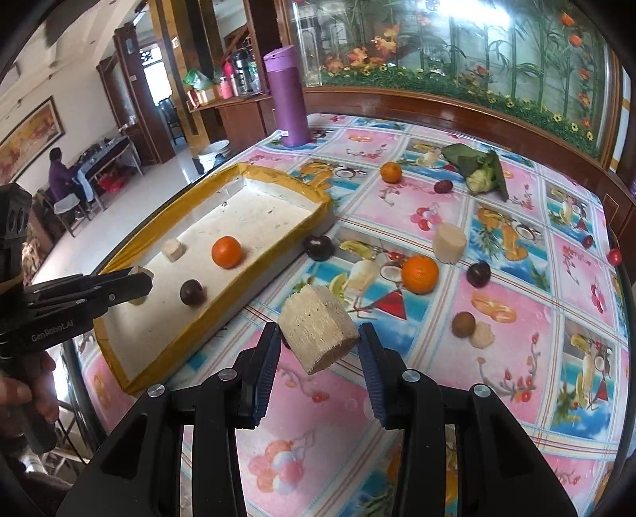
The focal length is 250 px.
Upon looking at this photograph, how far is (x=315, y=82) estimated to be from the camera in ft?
3.74

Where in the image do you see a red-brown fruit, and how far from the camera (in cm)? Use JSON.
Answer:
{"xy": [444, 185], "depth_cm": 29.7}

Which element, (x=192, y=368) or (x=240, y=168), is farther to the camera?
(x=240, y=168)

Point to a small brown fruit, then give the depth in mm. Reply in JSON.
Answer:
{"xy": [464, 323], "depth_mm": 165}

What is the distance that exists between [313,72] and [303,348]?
1540 millimetres

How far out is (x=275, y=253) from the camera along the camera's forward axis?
0.22 metres

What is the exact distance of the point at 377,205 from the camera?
0.30 m

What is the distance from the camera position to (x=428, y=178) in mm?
334

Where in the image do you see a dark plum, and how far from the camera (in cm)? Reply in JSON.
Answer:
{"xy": [193, 292], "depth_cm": 22.1}

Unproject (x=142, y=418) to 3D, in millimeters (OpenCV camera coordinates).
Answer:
(-54, 47, 50)

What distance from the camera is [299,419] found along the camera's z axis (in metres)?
0.15

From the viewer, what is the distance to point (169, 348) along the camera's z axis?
16.6cm

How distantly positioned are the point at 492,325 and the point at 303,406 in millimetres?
178

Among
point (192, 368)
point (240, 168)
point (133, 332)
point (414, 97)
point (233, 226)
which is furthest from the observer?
point (414, 97)

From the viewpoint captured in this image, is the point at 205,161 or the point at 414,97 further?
the point at 205,161

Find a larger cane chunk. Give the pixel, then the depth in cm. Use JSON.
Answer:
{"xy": [318, 333], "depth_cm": 10.3}

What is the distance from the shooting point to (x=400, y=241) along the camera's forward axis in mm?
254

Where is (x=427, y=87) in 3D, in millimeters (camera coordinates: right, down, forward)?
(539, -866, 861)

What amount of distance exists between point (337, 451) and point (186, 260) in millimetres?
268

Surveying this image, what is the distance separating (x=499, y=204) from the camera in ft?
0.92

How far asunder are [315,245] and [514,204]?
0.32 meters

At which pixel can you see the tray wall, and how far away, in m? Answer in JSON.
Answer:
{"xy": [286, 260], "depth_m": 0.241}

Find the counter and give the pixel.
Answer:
(530,371)
